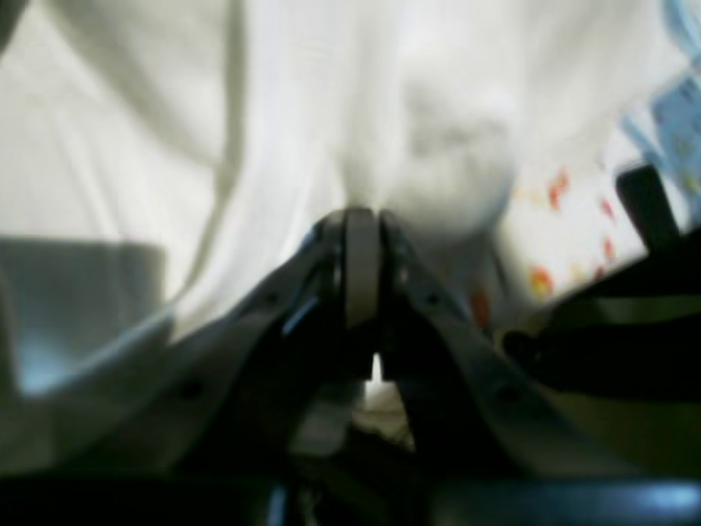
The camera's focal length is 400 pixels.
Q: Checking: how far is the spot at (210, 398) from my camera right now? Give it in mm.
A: 59
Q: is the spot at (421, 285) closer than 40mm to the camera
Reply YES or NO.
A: NO
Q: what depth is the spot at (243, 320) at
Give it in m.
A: 0.077
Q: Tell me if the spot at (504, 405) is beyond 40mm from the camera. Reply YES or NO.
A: YES
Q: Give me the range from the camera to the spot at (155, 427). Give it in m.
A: 0.054
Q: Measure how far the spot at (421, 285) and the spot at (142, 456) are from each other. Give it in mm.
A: 61
